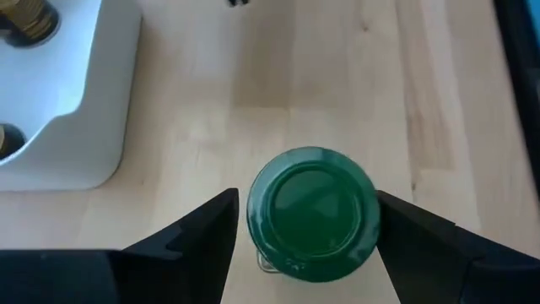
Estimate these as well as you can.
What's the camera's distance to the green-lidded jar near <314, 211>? 84 mm
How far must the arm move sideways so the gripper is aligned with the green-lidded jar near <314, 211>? 3 mm to the right
